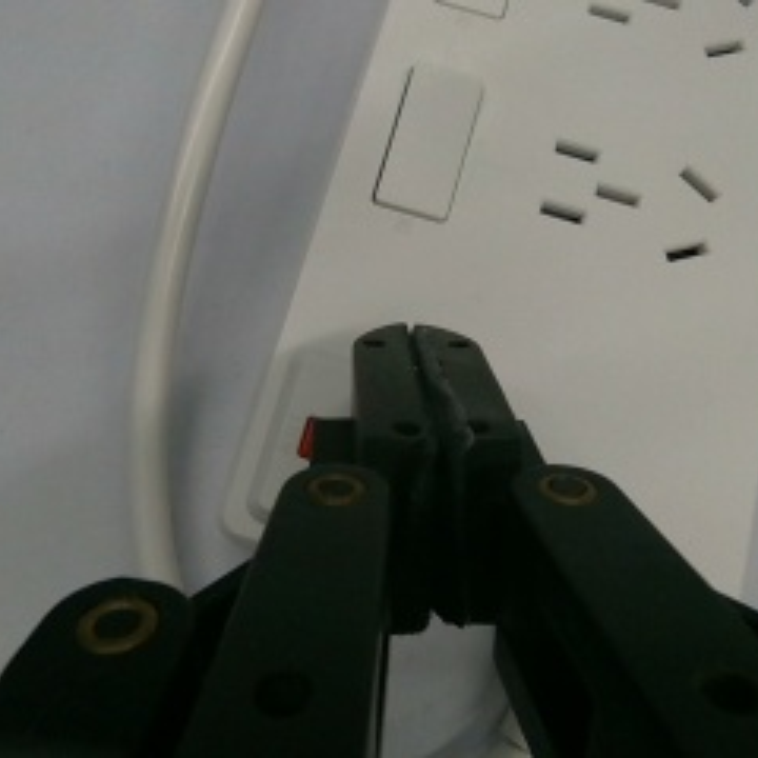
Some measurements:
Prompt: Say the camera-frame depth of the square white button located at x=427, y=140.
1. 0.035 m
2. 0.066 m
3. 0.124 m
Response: 3. 0.124 m

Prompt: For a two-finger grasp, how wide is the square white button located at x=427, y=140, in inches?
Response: 0.5 in

